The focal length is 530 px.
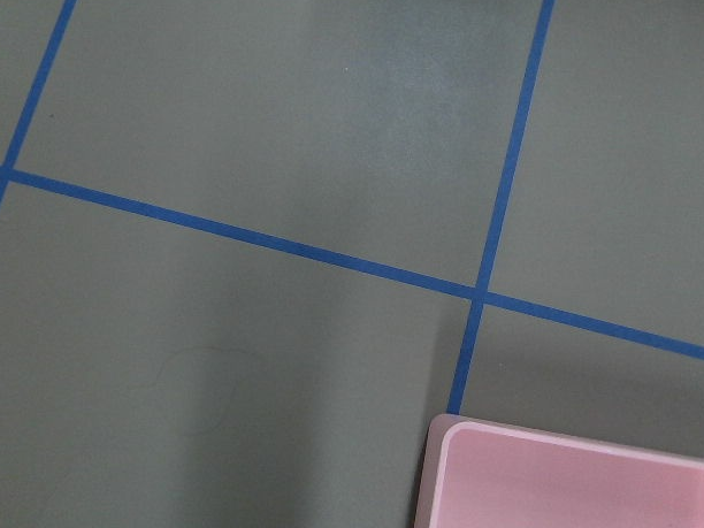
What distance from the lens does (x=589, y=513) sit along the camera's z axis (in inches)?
16.01

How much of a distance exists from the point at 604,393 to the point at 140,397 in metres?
0.364

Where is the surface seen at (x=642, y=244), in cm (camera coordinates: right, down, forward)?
(23.9, -1.6, 43.8)

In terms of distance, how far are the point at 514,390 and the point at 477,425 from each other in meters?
0.118

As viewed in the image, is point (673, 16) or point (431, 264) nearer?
point (431, 264)

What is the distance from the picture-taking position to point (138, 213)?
17.12 inches

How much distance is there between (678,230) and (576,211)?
0.279ft

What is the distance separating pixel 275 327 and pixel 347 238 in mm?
92

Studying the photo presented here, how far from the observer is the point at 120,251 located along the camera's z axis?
1.412 feet

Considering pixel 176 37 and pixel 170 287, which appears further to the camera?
pixel 176 37

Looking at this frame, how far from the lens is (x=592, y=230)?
0.439 metres

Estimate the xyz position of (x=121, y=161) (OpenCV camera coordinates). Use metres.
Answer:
(-0.192, -0.085, 0.441)

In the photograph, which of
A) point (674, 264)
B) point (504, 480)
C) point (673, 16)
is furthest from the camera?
point (673, 16)

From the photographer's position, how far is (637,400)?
16.55 inches

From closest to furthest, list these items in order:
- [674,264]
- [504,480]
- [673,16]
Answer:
[504,480] < [674,264] < [673,16]

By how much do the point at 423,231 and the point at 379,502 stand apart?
21.4 centimetres

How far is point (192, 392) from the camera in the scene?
41.7 cm

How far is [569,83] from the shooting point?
0.455 metres

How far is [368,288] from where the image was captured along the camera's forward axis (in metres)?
0.430

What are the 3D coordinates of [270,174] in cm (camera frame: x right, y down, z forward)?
(-6.7, -7.5, 44.1)

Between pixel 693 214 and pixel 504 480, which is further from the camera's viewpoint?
pixel 693 214

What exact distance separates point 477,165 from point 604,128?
0.373 ft

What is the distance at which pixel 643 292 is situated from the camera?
43.2cm
